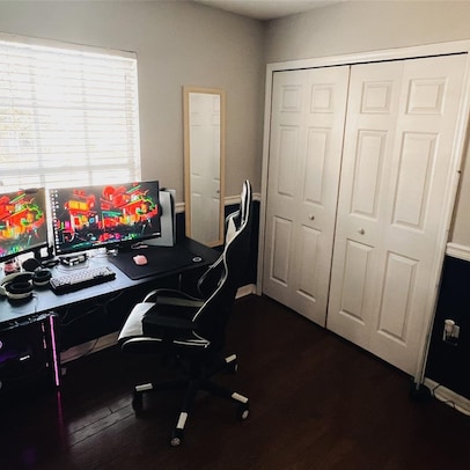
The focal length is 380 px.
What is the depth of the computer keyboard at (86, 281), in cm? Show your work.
Edge pixels: (50, 287), (112, 270)
Physical span ≈ 33.2 cm
Span in pixels = √((112 − 50)² + (287 − 270)²) = 64 px
Distance = focal length × physical span / span in pixels = 380 × 33.2 / 64 = 197.1 cm
